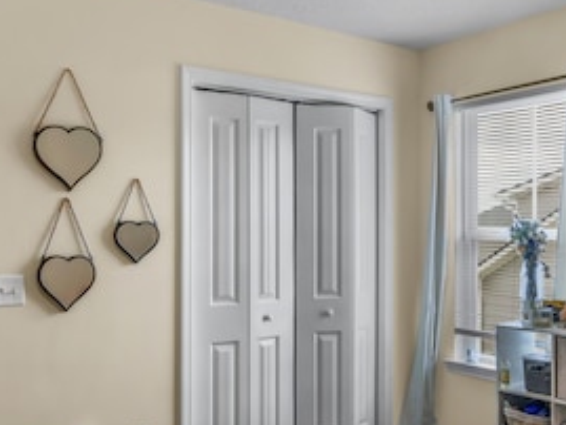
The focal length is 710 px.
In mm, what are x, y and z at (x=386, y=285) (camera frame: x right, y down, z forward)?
(615, 430, 4151)

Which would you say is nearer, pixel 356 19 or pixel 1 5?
pixel 1 5

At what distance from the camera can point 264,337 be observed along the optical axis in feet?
12.3

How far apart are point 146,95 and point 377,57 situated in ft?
4.88

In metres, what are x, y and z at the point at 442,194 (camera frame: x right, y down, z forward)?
(0.93, -0.10, 4.03)

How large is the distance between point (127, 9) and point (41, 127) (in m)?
0.69

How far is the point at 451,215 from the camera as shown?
13.3ft

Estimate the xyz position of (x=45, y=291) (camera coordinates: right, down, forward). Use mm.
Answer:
(-991, 333, 3037)

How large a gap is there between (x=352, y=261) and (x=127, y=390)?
142cm

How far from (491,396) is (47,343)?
234 centimetres

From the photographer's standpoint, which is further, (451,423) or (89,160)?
(451,423)

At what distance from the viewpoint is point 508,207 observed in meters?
3.85

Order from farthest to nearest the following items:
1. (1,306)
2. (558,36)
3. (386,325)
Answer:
(386,325), (558,36), (1,306)

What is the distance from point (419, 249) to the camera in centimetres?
428

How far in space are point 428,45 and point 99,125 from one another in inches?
80.4

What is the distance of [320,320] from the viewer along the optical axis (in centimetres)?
393

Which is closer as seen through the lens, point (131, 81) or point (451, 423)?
point (131, 81)

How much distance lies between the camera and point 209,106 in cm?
358

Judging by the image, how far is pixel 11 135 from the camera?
118 inches

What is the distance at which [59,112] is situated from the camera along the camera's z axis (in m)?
3.11

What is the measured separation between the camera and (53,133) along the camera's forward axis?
305 cm

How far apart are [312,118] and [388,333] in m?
1.33

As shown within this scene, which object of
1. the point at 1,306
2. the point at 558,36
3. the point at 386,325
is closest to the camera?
the point at 1,306
